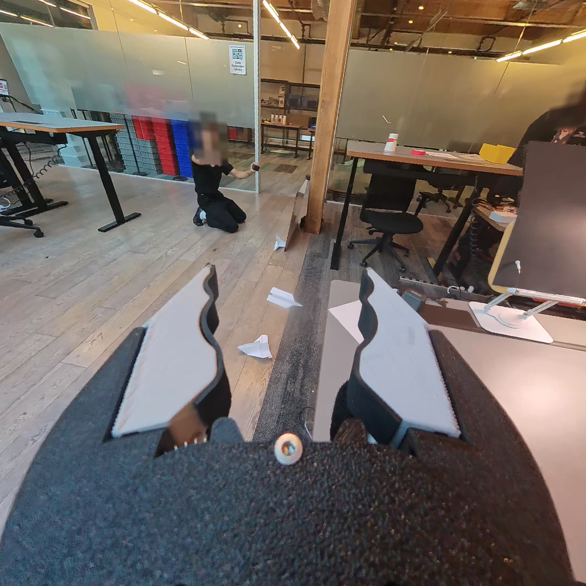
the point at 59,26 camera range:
339 cm
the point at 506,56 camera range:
282 cm
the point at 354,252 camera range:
273 cm
